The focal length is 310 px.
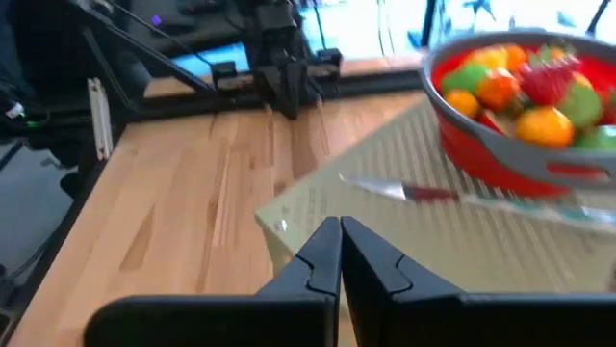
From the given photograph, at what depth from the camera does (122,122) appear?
0.658 metres

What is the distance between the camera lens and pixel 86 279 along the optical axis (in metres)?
0.417

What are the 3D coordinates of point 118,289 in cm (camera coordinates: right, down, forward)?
(-25.5, 15.1, 40.3)

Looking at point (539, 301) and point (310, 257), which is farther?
point (310, 257)

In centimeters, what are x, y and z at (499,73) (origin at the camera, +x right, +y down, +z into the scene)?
(15.0, -8.1, 25.2)

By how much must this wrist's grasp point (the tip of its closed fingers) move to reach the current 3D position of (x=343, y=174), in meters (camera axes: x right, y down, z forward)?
(0.018, -0.017, 0.198)

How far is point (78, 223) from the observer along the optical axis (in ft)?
1.591

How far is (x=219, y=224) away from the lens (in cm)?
46.6

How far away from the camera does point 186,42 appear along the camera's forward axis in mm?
805

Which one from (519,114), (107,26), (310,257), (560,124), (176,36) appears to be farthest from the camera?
(176,36)

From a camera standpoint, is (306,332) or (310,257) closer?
(306,332)

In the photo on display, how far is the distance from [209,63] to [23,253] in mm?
581

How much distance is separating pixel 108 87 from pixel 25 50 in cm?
26.0

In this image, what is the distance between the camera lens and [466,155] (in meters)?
0.265

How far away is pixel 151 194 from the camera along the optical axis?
51.9 centimetres

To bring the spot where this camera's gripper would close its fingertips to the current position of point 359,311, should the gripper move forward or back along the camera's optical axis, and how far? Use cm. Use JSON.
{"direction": "back", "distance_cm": 3.0}

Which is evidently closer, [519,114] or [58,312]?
[519,114]

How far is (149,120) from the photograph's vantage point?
67.0 cm

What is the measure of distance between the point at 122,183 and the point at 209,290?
0.281m

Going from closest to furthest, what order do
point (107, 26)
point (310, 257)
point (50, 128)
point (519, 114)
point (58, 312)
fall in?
1. point (310, 257)
2. point (519, 114)
3. point (58, 312)
4. point (107, 26)
5. point (50, 128)

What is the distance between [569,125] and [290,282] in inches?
8.96

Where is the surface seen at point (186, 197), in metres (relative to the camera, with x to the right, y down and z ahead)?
(-0.209, 0.039, 0.508)

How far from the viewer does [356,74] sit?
709mm

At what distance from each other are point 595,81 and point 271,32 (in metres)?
0.342

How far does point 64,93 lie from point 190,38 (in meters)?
0.325

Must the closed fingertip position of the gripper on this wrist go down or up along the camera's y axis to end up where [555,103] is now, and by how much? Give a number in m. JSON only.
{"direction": "up", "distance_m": 0.066}

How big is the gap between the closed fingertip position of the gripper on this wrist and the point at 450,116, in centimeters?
16.9
